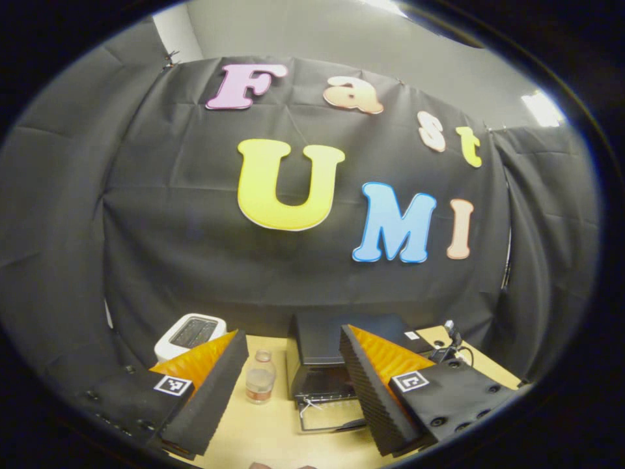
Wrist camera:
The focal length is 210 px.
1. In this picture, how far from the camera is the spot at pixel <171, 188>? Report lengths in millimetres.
Somewhere near 574 millimetres.
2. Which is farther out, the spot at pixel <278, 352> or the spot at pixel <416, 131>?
It's the spot at pixel <416, 131>.
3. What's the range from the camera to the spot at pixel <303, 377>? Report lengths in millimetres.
348 millimetres or so.
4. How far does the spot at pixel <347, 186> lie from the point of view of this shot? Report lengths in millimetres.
Maybe 711 millimetres.
